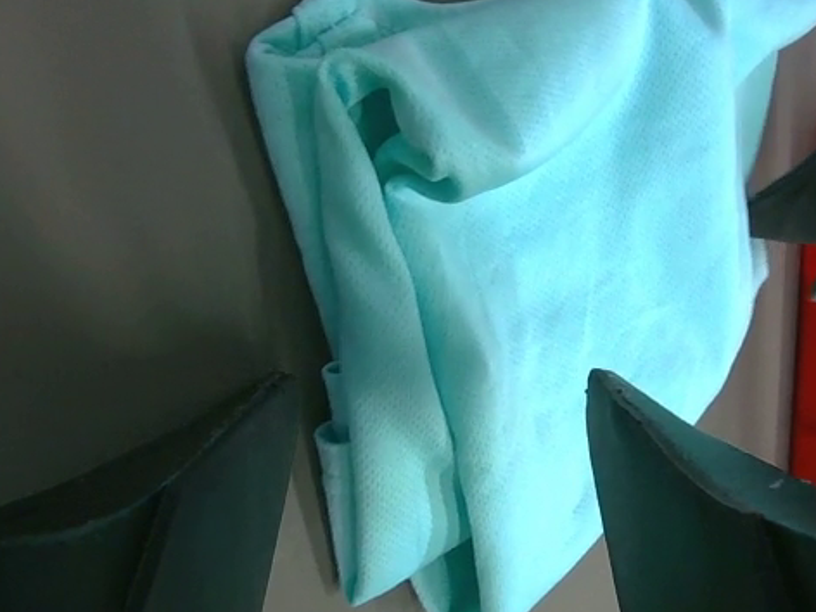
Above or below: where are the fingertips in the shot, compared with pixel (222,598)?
above
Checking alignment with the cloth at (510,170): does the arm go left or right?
right
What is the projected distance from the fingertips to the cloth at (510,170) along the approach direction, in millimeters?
23 mm
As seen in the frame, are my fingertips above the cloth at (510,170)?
no
